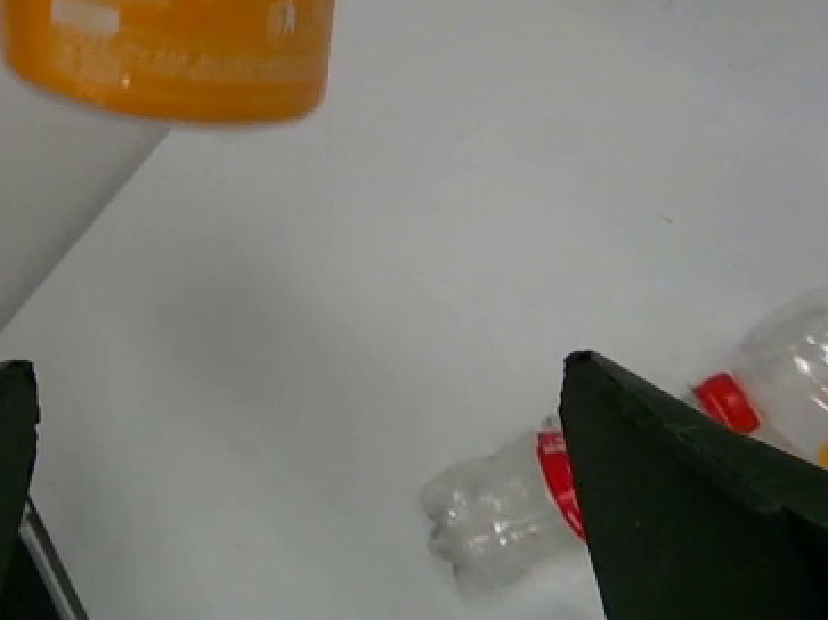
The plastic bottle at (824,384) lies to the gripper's right.
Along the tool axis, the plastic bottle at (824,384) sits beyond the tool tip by 11.7 cm.
